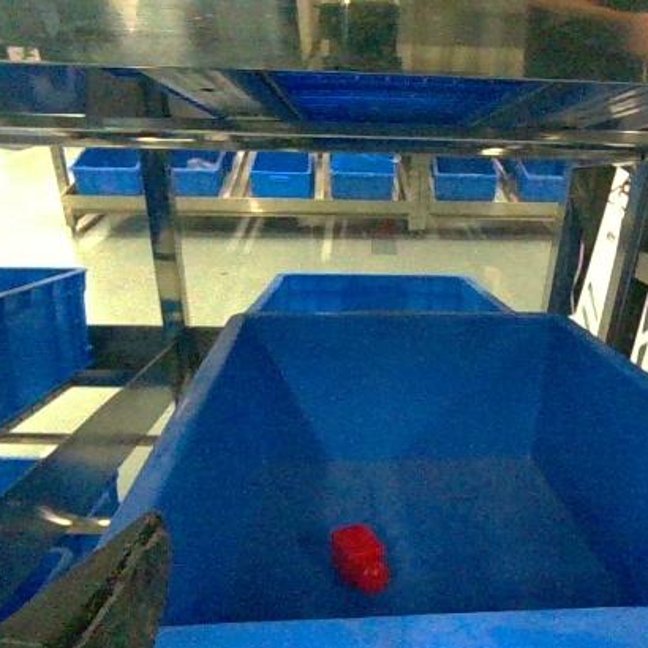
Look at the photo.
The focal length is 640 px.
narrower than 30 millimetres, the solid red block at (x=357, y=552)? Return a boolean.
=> False
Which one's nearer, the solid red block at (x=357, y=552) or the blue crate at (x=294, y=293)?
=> It's the solid red block.
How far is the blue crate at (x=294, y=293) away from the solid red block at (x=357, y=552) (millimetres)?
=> It comes to 651 millimetres.
